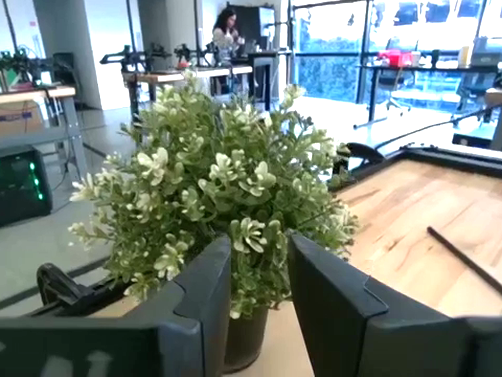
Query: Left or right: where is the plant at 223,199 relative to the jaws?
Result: left
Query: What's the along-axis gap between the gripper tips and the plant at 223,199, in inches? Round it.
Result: 3
